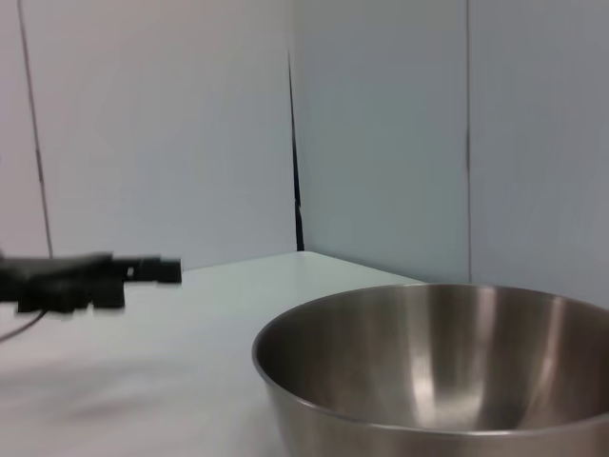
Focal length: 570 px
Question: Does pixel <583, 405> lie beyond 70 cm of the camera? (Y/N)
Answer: N

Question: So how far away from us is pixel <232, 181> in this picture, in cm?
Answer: approximately 99.4 cm

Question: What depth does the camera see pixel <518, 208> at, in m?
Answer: approximately 0.644 m

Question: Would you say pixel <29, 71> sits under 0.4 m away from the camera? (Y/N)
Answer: N

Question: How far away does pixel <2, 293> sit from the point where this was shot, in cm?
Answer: approximately 42.5 cm

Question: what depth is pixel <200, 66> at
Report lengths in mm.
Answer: approximately 933 mm

